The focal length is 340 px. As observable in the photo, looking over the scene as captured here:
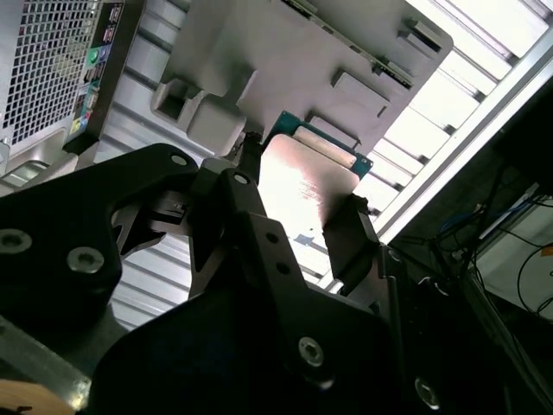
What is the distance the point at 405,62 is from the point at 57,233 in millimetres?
326

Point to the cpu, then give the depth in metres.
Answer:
(304, 181), 0.144 metres

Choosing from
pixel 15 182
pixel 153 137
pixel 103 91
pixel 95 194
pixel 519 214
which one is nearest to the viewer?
pixel 95 194

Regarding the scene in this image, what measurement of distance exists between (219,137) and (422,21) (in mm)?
218

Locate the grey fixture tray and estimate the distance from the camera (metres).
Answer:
[302,60], 0.316 metres

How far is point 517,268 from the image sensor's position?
1335 millimetres

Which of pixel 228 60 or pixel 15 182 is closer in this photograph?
pixel 15 182

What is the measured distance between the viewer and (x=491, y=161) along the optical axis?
1.242 meters

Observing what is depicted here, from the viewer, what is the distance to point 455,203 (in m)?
1.334

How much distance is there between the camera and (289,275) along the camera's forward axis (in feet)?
0.251

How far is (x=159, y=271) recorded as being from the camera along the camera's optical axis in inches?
18.40

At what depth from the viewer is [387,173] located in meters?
0.381

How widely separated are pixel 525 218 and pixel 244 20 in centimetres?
130.8

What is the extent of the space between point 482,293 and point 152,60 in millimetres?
1226

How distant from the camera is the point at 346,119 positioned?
343 mm

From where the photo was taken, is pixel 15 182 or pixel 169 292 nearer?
pixel 15 182

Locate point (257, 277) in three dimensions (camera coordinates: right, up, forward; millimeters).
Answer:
(-4, -16, 75)

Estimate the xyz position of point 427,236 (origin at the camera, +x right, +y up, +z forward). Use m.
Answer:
(0.631, -0.127, 1.417)

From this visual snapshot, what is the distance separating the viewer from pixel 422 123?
1.146 feet
